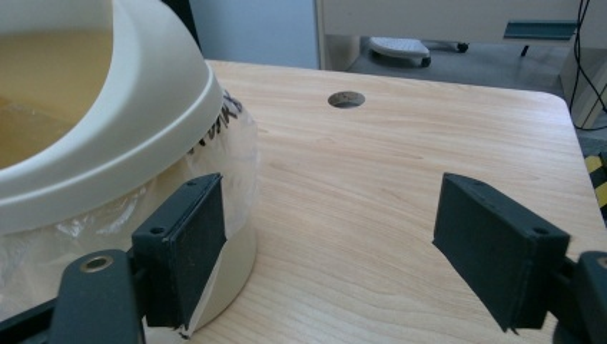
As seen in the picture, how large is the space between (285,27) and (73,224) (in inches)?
63.55

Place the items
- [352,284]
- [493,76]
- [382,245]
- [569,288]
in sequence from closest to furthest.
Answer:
[569,288] → [352,284] → [382,245] → [493,76]

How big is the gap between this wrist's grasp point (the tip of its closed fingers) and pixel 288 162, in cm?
21.2

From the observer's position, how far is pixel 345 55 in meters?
1.81

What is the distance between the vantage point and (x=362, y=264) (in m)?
0.22

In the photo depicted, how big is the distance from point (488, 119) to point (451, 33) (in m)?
1.11

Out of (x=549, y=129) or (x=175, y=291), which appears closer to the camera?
(x=175, y=291)

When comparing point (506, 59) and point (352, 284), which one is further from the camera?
point (506, 59)

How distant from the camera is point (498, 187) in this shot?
267mm

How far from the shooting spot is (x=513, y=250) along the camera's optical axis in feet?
0.22

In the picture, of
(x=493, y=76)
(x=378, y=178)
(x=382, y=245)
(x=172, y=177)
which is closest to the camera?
(x=172, y=177)

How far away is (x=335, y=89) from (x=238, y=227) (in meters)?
0.32

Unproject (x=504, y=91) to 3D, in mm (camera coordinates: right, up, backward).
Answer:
(256, 102, -392)

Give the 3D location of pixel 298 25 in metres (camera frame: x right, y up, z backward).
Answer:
(-0.022, 0.717, -1.519)

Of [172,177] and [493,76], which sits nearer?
[172,177]

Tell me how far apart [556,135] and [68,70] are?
0.41 metres

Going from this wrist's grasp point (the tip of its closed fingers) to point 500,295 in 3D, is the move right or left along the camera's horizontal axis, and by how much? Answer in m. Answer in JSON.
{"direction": "right", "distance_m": 0.037}

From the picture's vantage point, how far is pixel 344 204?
0.27 metres

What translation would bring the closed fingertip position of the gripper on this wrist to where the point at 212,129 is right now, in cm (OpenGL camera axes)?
(-5.3, 2.7, -4.1)

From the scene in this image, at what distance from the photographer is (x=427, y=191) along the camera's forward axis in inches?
10.66

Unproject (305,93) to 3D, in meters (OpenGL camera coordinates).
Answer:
(0.004, 0.110, -0.441)

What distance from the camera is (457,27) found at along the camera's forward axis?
123.5 centimetres

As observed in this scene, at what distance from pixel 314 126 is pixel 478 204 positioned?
301 millimetres

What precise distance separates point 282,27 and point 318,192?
1.48 metres

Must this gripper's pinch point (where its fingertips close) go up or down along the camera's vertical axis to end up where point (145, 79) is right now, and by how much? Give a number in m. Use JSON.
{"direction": "up", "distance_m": 0.041}

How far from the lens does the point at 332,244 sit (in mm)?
238

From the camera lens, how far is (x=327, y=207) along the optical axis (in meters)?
0.27
